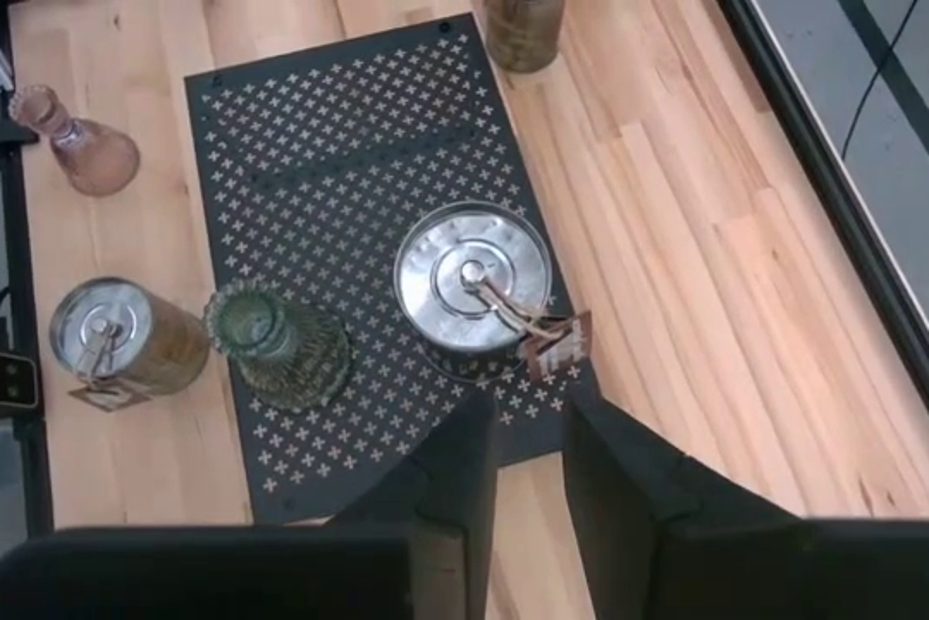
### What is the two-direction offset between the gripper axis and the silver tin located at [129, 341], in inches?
Left: 10.3 inches and down: 4.1 inches

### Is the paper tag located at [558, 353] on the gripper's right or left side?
Right

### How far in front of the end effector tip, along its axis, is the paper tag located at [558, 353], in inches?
6.2 inches

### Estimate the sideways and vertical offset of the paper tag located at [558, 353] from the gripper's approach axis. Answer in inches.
Right: 1.1 inches and down: 2.4 inches

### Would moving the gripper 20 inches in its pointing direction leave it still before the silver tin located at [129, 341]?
No

